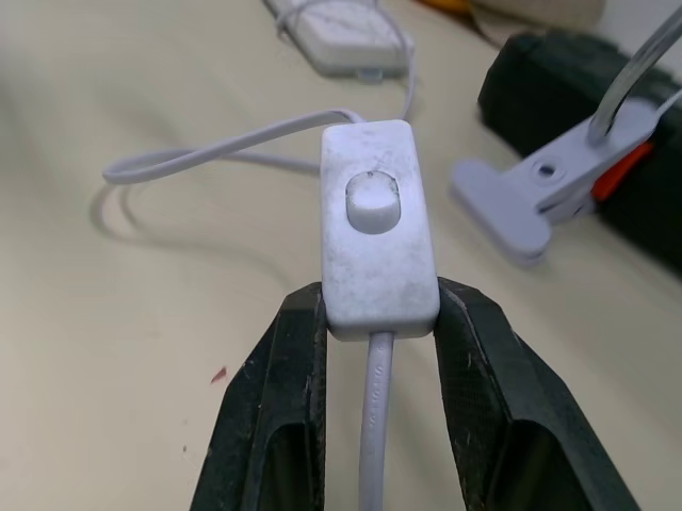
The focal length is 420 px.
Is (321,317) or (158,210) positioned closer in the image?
(321,317)

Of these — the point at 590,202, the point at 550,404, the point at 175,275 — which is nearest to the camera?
the point at 550,404

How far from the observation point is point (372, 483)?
0.271ft

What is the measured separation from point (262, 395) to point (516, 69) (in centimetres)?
30.5

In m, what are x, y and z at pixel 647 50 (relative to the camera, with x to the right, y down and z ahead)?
(0.140, -0.092, 0.186)

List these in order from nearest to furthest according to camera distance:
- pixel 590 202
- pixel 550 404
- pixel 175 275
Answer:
pixel 550 404 → pixel 175 275 → pixel 590 202

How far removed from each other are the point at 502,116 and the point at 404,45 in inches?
3.83

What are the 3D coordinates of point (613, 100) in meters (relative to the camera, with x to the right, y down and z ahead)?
(0.138, -0.077, 0.207)

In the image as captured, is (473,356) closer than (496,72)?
Yes

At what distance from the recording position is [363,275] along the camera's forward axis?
0.09 meters

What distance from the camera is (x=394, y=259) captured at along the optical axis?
88 millimetres

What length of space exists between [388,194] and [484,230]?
0.549 ft

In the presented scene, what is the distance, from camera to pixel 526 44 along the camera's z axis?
0.28 metres

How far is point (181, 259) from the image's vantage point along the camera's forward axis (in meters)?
0.19

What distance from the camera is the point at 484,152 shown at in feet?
1.00

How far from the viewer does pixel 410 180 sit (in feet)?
0.32

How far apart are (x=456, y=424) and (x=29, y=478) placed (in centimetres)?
12.7

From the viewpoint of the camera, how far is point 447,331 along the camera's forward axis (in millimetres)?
81

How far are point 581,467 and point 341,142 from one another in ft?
0.27

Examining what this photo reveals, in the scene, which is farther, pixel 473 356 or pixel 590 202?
pixel 590 202

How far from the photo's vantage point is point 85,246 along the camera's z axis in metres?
0.18

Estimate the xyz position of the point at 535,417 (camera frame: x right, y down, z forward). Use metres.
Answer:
(0.028, 0.023, 0.059)
